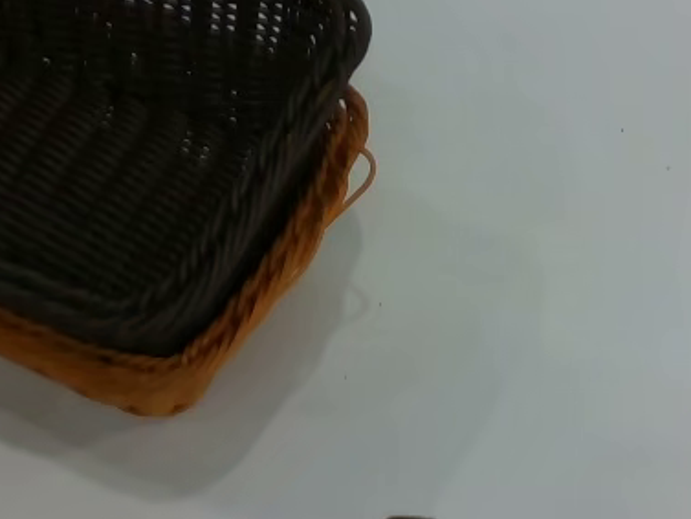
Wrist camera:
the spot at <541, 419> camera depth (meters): 0.518
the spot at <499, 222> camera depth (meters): 0.579
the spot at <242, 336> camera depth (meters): 0.471
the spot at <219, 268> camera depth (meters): 0.438
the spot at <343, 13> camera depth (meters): 0.507
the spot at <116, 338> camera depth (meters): 0.434
